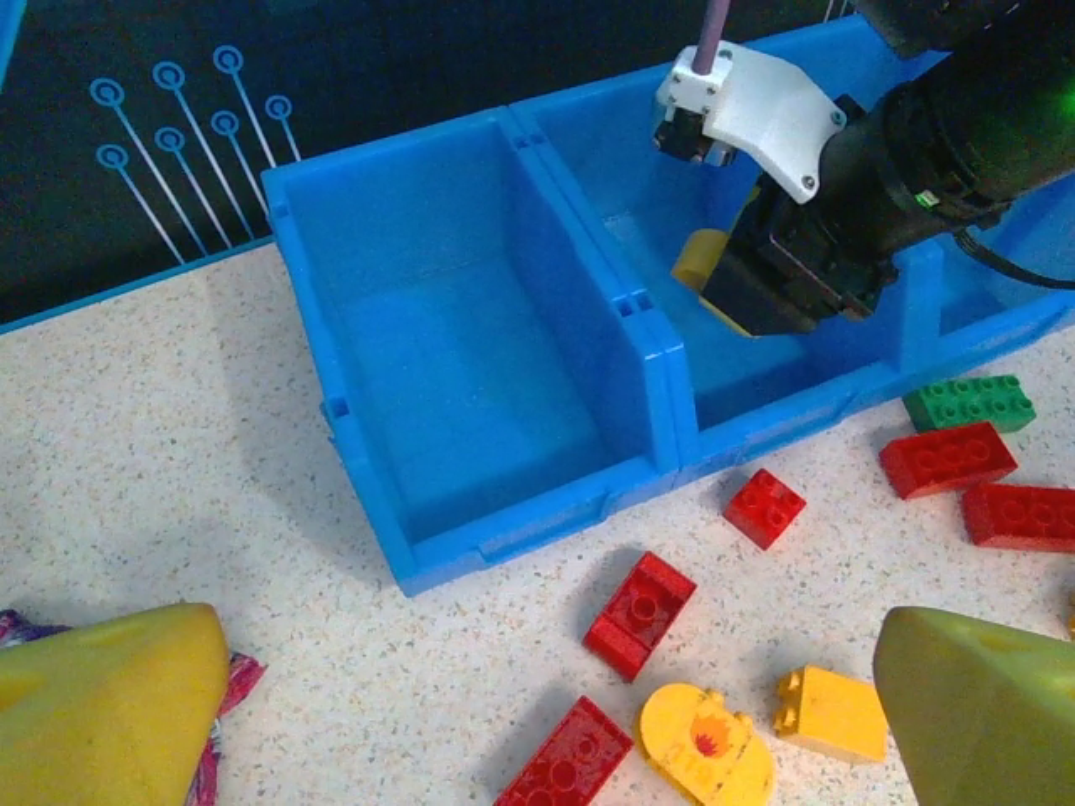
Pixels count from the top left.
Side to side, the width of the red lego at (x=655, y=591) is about 1.2 inches.
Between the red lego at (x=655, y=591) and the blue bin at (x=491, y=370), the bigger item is the blue bin.
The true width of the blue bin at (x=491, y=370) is 5.8 inches.
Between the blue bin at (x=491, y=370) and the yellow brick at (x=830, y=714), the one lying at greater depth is the blue bin.
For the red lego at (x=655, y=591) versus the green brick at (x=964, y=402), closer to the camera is the red lego.
